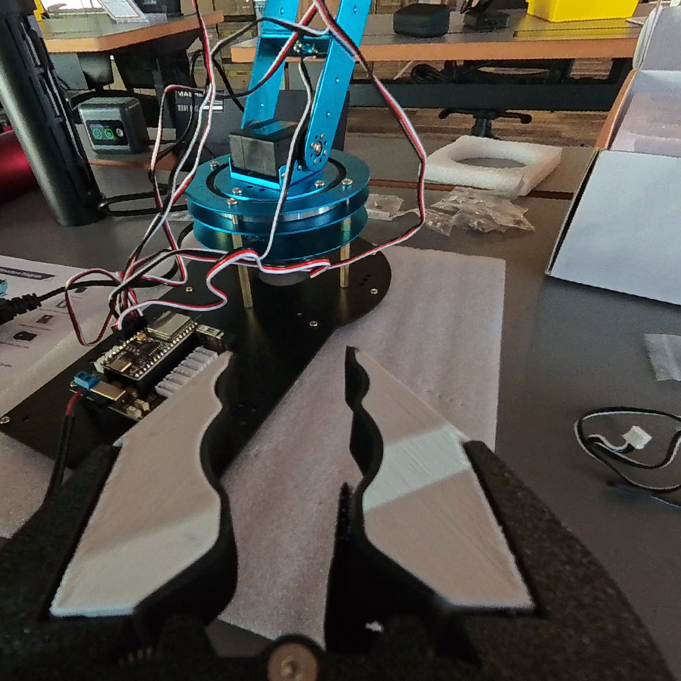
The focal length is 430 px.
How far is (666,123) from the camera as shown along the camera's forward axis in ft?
1.351

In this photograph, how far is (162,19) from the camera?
5.338ft

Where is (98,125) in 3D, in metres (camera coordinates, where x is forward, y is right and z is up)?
(0.596, -0.337, 0.288)

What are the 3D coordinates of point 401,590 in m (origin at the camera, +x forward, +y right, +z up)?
(0.063, 0.009, -0.039)

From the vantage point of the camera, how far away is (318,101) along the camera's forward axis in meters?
0.263

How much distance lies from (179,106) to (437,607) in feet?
2.400

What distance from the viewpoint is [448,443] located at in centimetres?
9.4

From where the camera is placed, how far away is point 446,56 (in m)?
1.106

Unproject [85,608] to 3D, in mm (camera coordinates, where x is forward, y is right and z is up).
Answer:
(54, -37, -39)

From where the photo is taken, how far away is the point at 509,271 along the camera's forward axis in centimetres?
35.9

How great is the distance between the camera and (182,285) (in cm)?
32.0

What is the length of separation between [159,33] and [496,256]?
1670 mm

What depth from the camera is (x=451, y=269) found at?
356 millimetres

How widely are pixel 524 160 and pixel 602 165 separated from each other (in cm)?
26.5

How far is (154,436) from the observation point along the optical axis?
0.089 m

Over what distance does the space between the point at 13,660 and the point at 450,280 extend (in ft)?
1.087
